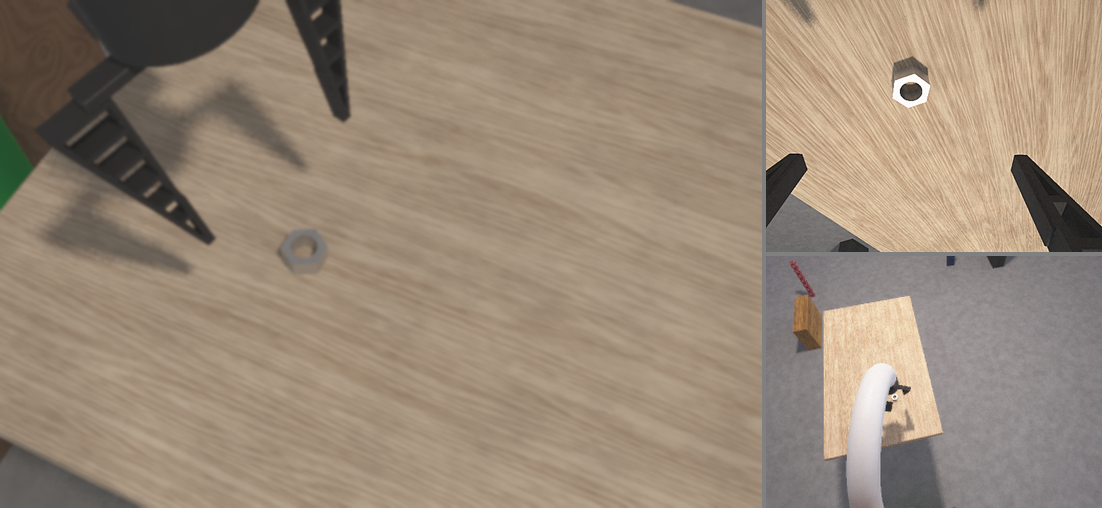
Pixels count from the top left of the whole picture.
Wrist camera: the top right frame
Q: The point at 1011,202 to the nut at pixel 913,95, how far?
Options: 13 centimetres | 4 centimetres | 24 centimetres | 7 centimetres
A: 24 centimetres
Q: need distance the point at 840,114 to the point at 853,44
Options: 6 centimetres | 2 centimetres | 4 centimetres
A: 6 centimetres
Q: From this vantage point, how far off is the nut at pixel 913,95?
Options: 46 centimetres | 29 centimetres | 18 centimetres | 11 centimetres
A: 18 centimetres
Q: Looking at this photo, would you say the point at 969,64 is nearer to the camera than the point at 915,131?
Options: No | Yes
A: Yes
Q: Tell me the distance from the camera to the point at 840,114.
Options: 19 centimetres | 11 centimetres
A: 19 centimetres
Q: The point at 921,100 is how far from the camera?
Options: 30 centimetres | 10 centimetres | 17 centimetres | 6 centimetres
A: 17 centimetres
